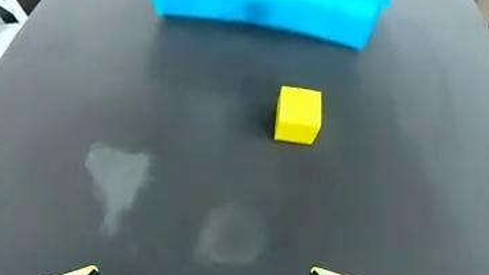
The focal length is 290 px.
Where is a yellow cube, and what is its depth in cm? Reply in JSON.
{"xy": [301, 106], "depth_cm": 19.4}
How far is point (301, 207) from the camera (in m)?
0.20
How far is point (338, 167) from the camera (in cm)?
20.7
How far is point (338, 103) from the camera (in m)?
0.23
